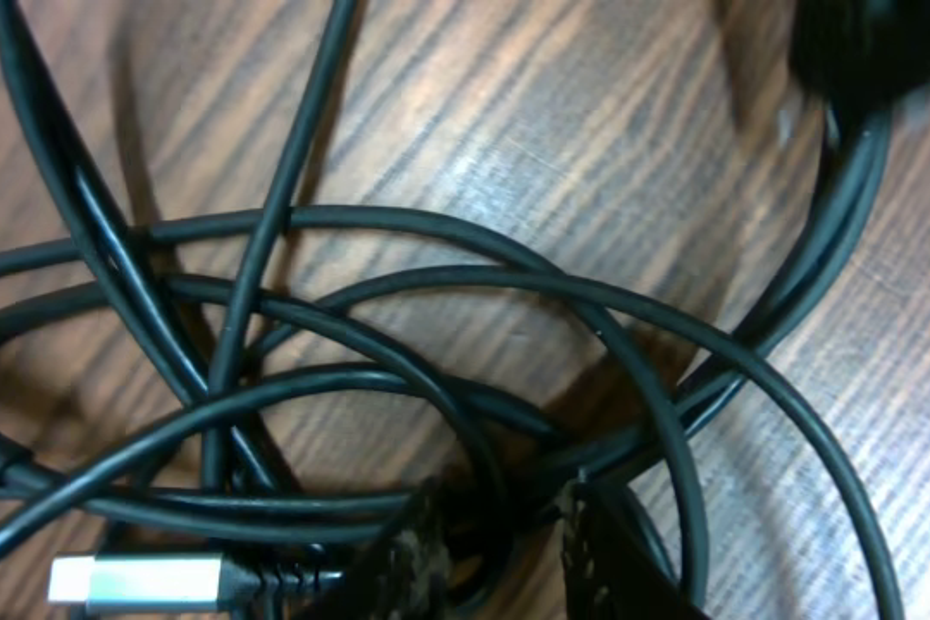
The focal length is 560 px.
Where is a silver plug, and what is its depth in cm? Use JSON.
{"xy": [123, 582], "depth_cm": 9.7}
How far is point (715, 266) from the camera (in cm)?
10.3
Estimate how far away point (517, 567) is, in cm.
10.5
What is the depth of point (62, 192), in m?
0.10
